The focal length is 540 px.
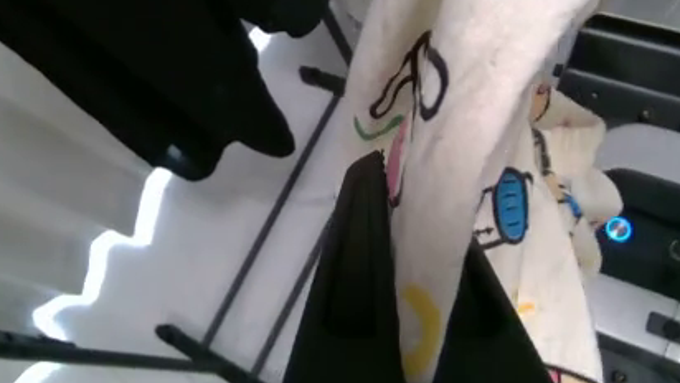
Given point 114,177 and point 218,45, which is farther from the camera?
point 114,177

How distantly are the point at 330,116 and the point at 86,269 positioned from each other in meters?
0.718

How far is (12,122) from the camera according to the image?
108.0 cm

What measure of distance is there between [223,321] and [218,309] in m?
0.030

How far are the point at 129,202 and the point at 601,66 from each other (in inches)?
49.00

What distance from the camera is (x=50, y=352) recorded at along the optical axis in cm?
73.0

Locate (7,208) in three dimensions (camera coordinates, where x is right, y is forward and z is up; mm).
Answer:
(-717, 1148, -38)

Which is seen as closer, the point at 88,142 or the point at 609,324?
the point at 609,324

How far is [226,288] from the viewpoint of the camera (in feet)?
4.060

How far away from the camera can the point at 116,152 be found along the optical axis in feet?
4.366

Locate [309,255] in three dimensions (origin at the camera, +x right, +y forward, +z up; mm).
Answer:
(-66, 1202, -144)

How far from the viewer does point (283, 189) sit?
4.239 feet

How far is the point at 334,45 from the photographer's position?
1379 mm

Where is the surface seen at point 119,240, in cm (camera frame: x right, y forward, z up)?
(-54.9, 133.7, -12.3)

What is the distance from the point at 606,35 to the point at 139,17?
49.1cm

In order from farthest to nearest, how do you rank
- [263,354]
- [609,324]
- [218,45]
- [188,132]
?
1. [263,354]
2. [188,132]
3. [218,45]
4. [609,324]

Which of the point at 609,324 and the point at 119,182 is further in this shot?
the point at 119,182

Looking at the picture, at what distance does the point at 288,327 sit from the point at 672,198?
948 millimetres

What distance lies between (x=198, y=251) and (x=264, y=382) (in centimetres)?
35.2

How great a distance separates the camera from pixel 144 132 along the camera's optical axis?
0.848 meters

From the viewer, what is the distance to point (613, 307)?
306 millimetres

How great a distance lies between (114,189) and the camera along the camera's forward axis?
1347 millimetres

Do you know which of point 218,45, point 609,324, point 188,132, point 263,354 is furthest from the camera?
point 263,354
